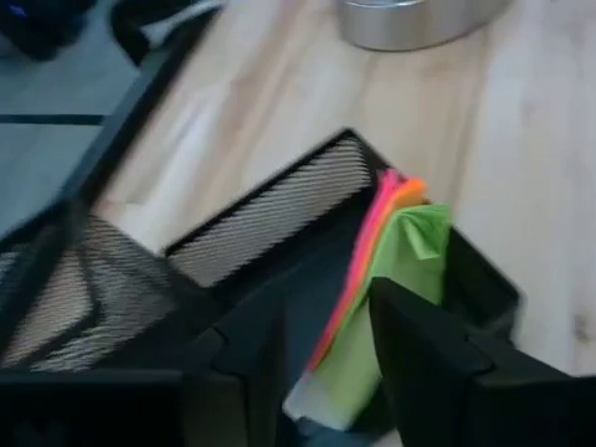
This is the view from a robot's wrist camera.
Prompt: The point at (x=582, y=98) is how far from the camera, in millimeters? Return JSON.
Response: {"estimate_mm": 204}

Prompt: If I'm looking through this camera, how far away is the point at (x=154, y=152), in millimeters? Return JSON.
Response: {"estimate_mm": 306}

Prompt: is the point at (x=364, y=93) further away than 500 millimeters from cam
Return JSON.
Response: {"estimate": false}

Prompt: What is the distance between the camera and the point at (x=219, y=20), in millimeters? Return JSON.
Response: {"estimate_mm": 374}

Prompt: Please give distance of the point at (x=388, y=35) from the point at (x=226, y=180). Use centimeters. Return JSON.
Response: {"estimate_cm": 14}

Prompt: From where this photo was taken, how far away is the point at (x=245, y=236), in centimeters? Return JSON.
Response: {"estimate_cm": 19}

